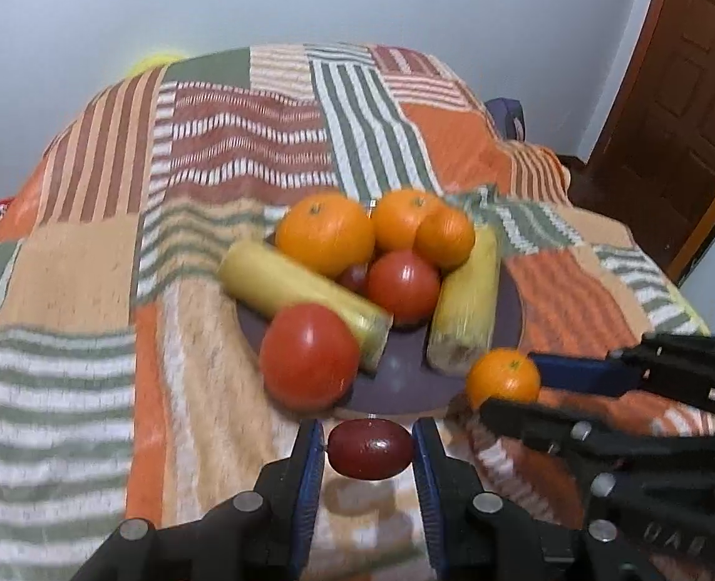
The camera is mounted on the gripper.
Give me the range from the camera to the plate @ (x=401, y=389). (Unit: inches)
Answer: 8.3 in
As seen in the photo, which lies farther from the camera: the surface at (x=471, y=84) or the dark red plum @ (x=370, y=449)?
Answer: the surface at (x=471, y=84)
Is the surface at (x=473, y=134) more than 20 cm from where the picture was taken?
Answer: yes
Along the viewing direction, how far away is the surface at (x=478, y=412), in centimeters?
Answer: 15.4 cm
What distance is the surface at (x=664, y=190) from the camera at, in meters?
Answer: 1.438 m
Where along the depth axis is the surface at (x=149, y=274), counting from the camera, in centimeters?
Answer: 25.5 cm
